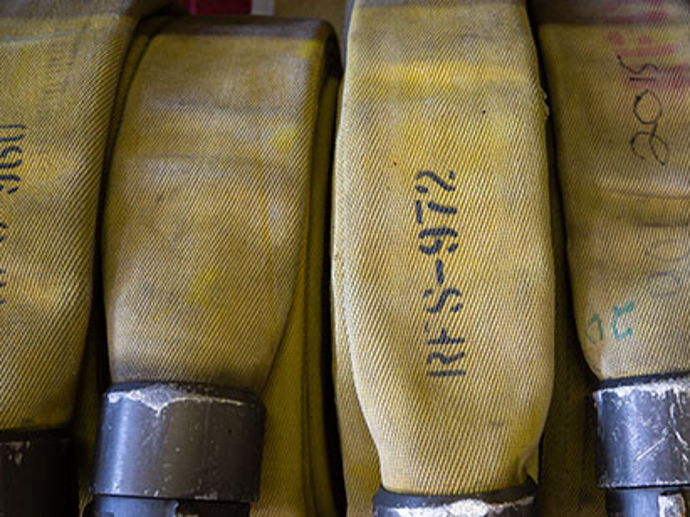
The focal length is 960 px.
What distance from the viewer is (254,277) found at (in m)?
0.71

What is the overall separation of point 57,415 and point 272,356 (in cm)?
15

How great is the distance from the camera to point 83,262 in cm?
71

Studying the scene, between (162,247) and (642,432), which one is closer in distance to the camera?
(642,432)

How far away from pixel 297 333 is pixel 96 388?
6.1 inches

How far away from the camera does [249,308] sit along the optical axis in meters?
0.70

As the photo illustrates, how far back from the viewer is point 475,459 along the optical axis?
0.60m

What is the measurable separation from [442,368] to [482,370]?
26 mm

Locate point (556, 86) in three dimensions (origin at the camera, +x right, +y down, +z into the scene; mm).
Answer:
(168, -137, 754)

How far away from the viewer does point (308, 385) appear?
0.75m

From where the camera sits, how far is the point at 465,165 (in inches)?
26.4

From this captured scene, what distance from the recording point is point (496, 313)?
0.63 m

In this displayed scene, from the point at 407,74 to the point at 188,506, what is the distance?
34cm

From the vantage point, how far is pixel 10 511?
0.66m

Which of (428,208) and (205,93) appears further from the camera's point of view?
(205,93)

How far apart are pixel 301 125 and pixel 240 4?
0.81 m

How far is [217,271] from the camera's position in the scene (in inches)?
27.9

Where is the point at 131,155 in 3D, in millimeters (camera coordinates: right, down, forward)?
(-163, -79, 767)

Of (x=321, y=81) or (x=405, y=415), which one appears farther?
(x=321, y=81)

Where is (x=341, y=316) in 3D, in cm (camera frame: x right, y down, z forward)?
(0, 4, 70)
